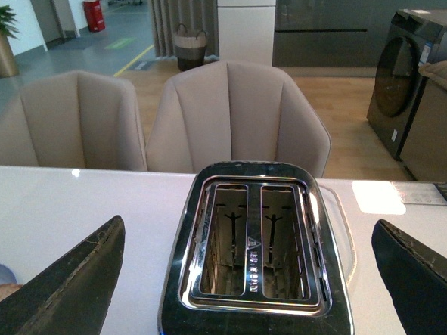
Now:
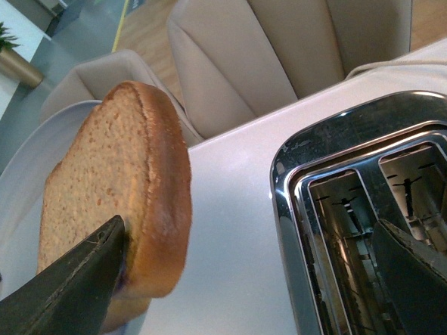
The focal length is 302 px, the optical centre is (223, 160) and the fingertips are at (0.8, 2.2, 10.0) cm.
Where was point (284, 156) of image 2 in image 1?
[210, 169]
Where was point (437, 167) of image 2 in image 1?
[291, 212]
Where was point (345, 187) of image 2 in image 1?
[236, 202]
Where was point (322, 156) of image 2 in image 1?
[232, 175]
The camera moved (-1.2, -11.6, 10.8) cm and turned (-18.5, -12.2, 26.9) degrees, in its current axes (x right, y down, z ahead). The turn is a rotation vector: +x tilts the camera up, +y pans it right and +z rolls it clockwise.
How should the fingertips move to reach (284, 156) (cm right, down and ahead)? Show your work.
Same point in image 1: (210, 169)
Lens distortion: small
Without the rotation = (210, 169) rotated by (18.5, 12.2, -26.9) degrees = (256, 61)
Parallax in y = 61 - 156 = -95 px
Pixels from centre = 61 - 160 = -99 px
Depth = (focal length * move down - pixels from centre * move ahead) / parallax = (302 * (-11.6) - (-99) * 10.8) / (-95) = (-3503.2 - (-1069.2)) / (-95) = -2434 / (-95) = 25.6 cm
Right of the camera = (x - centre x) * depth / focal length = (284 - 223) * 25.6 / 302 = 5.2 cm
Down from the camera = (y - centre y) * depth / focal length = (156 - 160) * 25.6 / 302 = -0.3 cm
Offset = (right, down, depth) - fingertips = (5.2, -0.3, 25.6) - (0.8, 2.2, 10.0) = (4.4, -2.5, 15.6) cm
Between the fingers? no
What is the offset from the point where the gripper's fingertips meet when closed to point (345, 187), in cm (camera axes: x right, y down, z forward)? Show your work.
Same point in image 1: (236, 202)
Lens distortion: small
Without the rotation = (236, 202) rotated by (18.5, 12.2, -26.9) degrees = (296, 80)
Parallax in y = 80 - 187 = -107 px
Pixels from centre = 80 - 160 = -80 px
Depth = (focal length * move down - pixels from centre * move ahead) / parallax = (302 * (-11.6) - (-80) * 10.8) / (-107) = (-3503.2 - (-864)) / (-107) = -2639.2 / (-107) = 24.7 cm
Right of the camera = (x - centre x) * depth / focal length = (345 - 223) * 24.7 / 302 = 10.0 cm
Down from the camera = (y - centre y) * depth / focal length = (187 - 160) * 24.7 / 302 = 2.2 cm
Offset = (right, down, depth) - fingertips = (10.0, 2.2, 24.7) - (0.8, 2.2, 10.0) = (9.2, 0.0, 14.7) cm
Between the fingers? no
